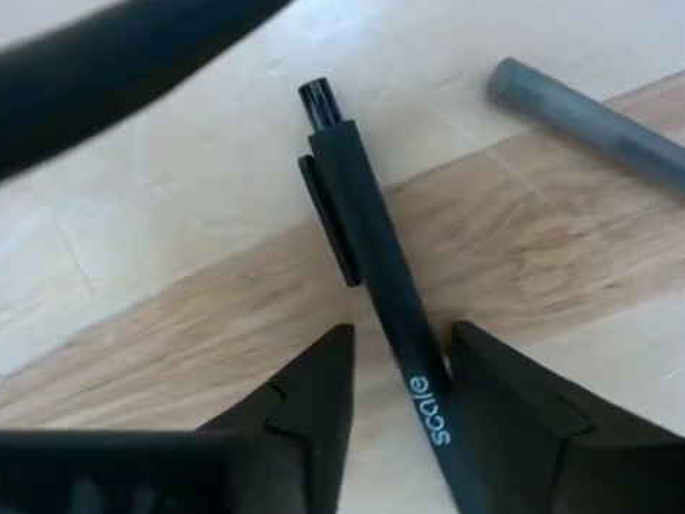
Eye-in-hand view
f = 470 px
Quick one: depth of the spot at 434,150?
100 millimetres
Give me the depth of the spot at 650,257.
101 millimetres
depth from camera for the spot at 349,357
90 millimetres
